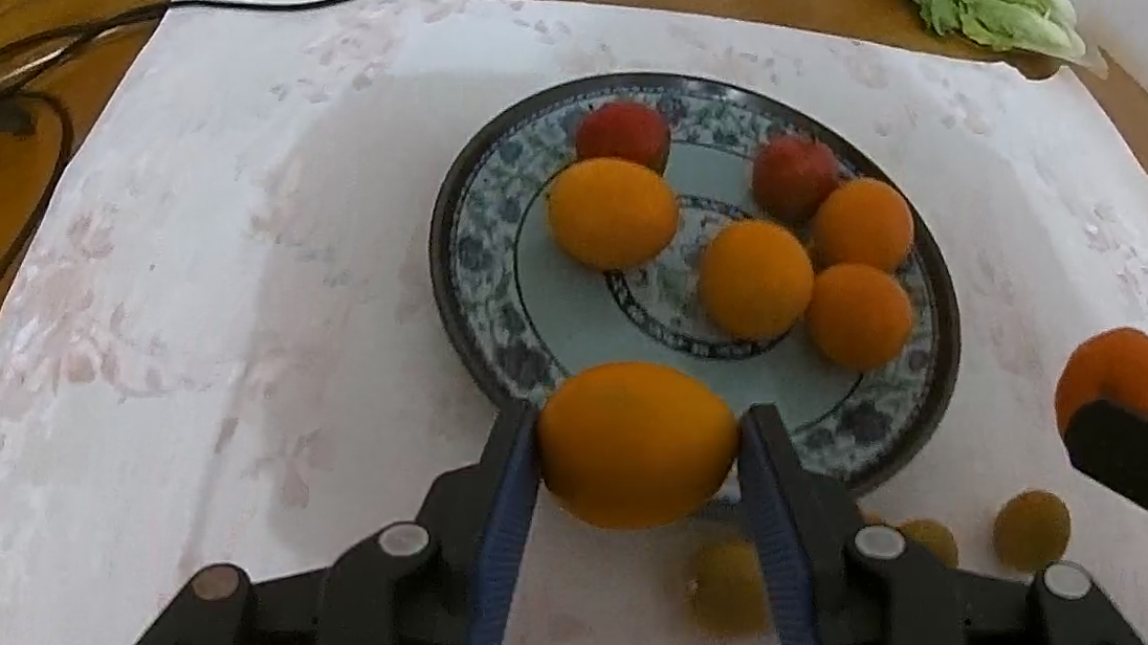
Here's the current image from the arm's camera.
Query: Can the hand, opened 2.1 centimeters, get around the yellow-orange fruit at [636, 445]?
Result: No
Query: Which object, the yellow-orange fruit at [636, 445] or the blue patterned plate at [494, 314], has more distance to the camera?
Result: blue patterned plate
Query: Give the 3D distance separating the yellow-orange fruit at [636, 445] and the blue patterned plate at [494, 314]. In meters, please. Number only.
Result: 0.086
